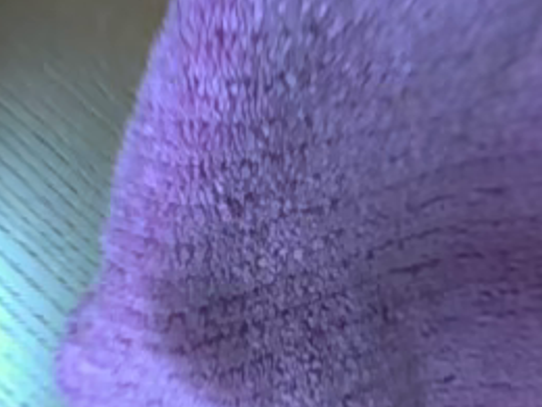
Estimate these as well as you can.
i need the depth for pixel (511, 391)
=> ~16.4 centimetres.
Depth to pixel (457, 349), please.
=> ~16.3 centimetres.
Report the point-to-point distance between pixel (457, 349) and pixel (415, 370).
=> ~1.1 centimetres.
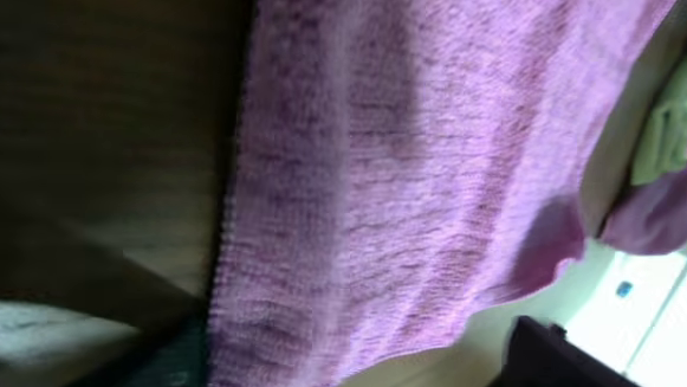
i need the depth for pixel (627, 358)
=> ~287.8 centimetres.
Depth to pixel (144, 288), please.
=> ~8.1 centimetres.
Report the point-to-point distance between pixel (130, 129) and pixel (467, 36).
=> ~9.4 centimetres.
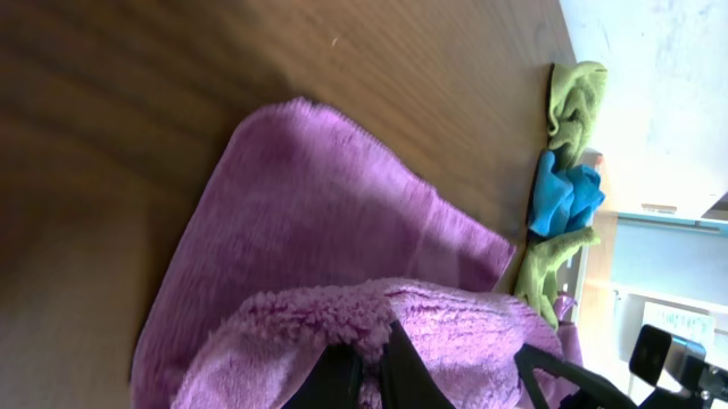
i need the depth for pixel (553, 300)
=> ~57.7 centimetres.
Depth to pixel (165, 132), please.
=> ~11.8 centimetres.
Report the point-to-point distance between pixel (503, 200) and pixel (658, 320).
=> ~347.0 centimetres.
